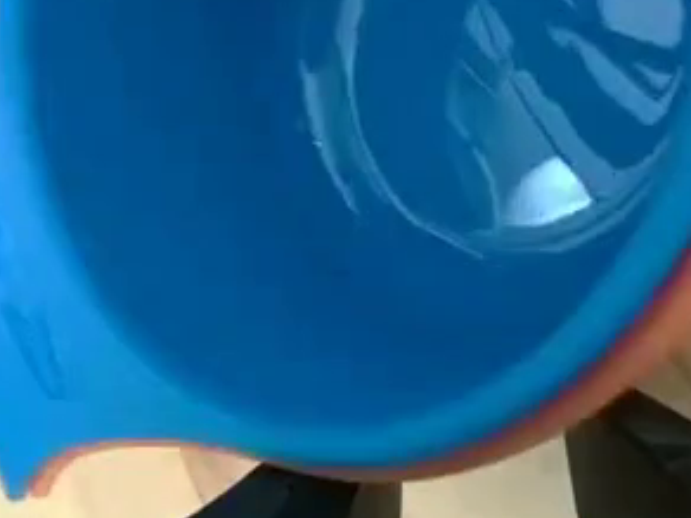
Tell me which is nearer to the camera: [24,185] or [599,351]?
[599,351]

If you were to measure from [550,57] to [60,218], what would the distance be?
6.2 centimetres

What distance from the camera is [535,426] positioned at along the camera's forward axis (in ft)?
0.197

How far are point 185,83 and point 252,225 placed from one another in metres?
0.020

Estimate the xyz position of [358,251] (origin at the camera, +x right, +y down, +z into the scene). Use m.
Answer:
(0.002, -0.001, 0.103)

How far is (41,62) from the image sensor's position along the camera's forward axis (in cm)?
8.9

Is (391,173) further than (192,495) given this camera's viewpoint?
No

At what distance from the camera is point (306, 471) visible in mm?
71

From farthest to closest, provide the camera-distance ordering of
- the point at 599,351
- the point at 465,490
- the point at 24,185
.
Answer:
1. the point at 465,490
2. the point at 24,185
3. the point at 599,351

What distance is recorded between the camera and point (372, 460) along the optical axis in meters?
0.065

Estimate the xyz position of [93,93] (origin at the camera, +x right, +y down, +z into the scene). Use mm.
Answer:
(-29, -19, 92)

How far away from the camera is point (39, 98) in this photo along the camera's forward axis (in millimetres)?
88

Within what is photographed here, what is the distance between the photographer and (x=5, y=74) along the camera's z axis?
88 millimetres

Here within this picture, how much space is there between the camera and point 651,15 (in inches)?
3.55

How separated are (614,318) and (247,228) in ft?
0.181

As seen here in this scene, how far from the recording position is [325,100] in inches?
4.34

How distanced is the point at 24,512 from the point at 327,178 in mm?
150

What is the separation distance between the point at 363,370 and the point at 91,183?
37 mm

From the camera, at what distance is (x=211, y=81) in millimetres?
103

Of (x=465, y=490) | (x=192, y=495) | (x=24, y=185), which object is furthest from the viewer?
(x=192, y=495)

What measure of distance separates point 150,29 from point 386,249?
0.041m

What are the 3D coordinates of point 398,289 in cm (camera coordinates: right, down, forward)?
(0.7, 0.4, 9.8)

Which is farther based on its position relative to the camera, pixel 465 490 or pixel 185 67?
pixel 465 490
